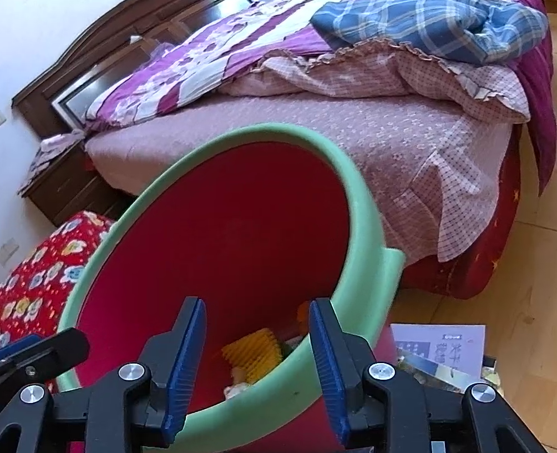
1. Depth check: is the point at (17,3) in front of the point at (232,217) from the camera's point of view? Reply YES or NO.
NO
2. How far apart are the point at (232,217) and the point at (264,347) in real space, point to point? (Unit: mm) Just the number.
149
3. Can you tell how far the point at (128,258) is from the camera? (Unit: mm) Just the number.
297
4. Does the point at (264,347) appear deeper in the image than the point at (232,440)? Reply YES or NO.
YES
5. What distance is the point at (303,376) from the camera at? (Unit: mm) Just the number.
133
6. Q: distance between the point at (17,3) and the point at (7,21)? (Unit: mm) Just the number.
143
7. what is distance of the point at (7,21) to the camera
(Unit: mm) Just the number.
1337
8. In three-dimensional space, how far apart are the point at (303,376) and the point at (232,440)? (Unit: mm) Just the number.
44
